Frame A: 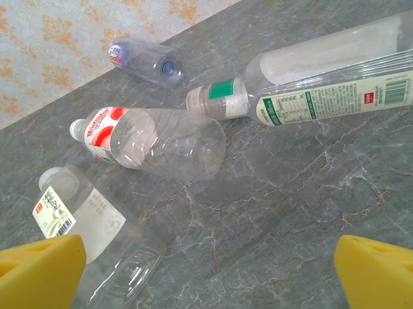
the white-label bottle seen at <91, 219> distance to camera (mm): 294
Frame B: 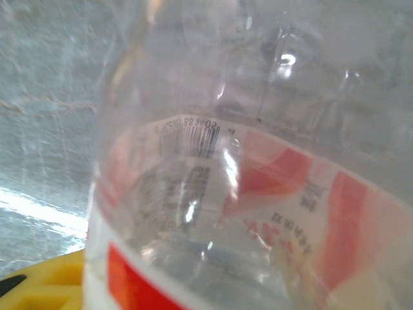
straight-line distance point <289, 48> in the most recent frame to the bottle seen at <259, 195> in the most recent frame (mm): 79
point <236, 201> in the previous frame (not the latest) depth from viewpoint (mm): 233
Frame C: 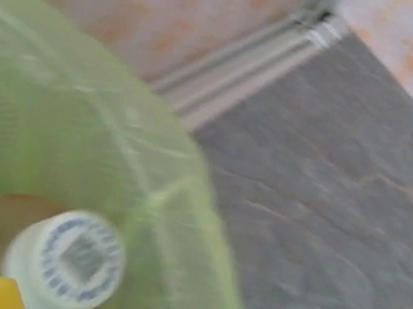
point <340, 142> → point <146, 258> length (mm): 436
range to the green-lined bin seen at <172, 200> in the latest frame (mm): 167
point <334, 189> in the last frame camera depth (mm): 542
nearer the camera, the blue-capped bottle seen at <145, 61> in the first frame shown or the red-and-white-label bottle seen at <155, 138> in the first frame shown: red-and-white-label bottle
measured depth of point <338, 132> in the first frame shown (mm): 228
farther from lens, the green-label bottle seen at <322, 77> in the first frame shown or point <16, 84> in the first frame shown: point <16, 84> in the first frame shown
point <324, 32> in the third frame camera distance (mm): 645
